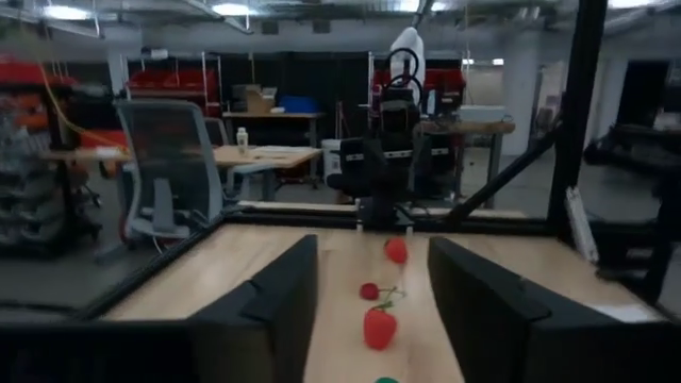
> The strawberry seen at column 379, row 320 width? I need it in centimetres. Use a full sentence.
The strawberry seen at column 379, row 320 is roughly 3.6 cm across.
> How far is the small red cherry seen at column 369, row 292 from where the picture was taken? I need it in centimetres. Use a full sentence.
The small red cherry seen at column 369, row 292 appears at a camera distance of 49.1 cm.
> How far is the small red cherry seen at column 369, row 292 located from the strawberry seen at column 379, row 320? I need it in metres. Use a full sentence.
The small red cherry seen at column 369, row 292 and the strawberry seen at column 379, row 320 sit about 0.099 m from each other.
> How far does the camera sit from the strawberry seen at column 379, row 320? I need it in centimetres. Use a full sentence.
Measured from the camera, the strawberry seen at column 379, row 320 is 39.2 cm away.
